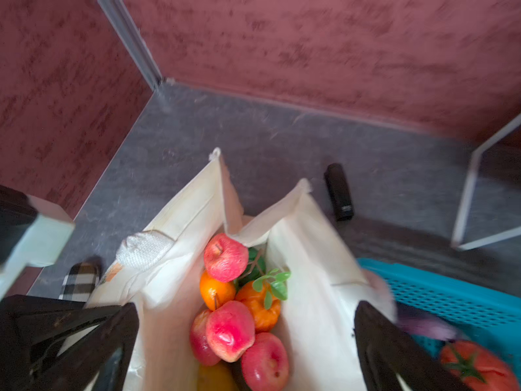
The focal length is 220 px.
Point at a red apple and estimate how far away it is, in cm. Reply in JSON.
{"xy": [264, 358], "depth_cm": 26.9}
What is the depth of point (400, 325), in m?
0.320
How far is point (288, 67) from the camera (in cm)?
49.0
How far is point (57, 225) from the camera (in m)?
0.122
